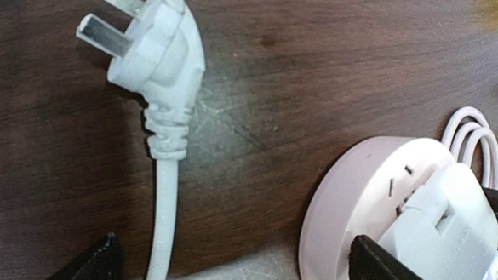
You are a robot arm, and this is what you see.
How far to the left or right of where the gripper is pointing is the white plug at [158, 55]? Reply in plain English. Estimate: 0.9 inches to the left.
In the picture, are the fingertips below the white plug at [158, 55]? Yes.
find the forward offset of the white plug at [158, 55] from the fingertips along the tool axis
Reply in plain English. 0.5 inches or so.
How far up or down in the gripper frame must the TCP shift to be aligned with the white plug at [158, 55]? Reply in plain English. The gripper should go 2.7 inches up.
